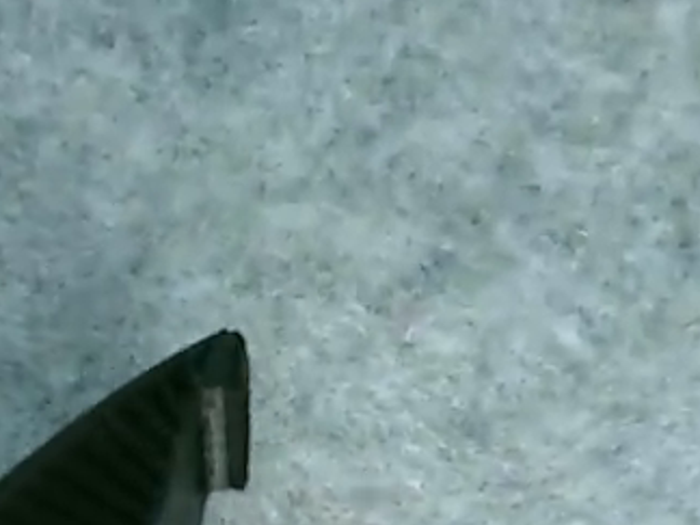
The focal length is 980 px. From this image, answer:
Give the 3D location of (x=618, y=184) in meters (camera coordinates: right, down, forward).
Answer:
(0.039, -0.011, 0.143)

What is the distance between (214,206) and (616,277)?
63 mm

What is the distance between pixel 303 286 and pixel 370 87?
0.038 meters

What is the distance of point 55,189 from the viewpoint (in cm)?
15.2

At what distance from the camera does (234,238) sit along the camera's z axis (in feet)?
0.508

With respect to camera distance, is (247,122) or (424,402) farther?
(424,402)

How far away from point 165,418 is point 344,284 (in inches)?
1.92

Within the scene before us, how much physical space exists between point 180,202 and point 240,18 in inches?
1.30

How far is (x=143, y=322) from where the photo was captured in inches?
6.55

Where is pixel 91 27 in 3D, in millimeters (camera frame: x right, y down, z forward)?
(-36, -33, 134)

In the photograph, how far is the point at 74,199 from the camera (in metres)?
0.153

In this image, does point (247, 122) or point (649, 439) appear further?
point (649, 439)

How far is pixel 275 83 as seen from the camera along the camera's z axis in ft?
0.451

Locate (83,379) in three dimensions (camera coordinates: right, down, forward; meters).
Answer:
(-0.047, 0.021, 0.175)

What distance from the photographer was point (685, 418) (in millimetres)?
169

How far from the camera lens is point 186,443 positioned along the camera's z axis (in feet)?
0.381

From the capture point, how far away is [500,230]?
0.149 metres

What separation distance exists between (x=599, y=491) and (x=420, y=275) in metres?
0.058

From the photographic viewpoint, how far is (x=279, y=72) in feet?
0.448

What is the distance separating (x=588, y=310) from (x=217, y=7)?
0.075m

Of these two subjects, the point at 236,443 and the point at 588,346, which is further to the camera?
the point at 588,346
